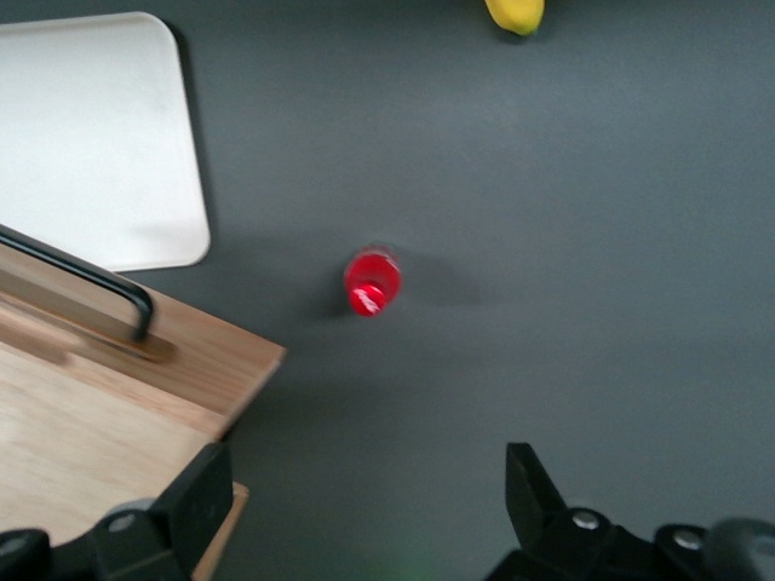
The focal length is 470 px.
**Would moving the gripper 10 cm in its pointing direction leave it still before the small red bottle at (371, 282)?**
Yes.

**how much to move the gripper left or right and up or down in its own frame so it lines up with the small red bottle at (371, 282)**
Left: 1.2 cm, up: 2.5 cm.

